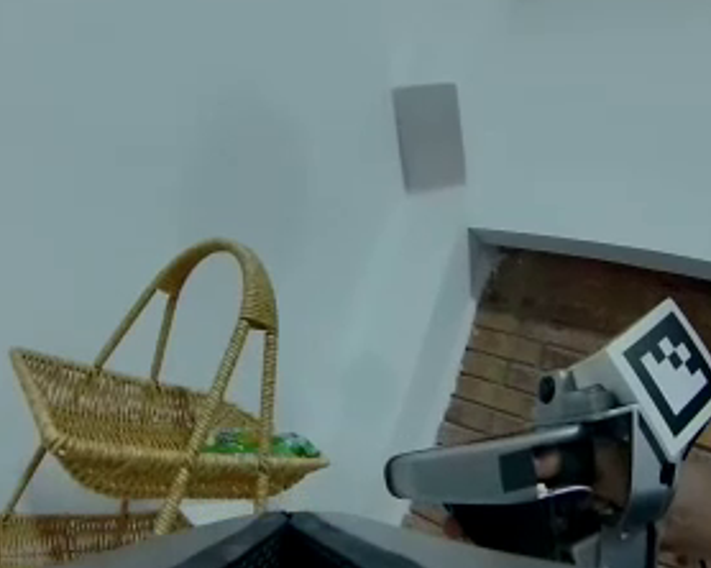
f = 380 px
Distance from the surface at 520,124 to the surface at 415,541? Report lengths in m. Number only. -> 0.947
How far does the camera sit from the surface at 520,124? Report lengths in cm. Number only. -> 84.8
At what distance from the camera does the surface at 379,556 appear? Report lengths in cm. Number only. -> 7.3
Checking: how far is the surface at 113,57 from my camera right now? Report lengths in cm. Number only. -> 36.0
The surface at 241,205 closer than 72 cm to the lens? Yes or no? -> Yes
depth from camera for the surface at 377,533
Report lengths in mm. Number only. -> 84
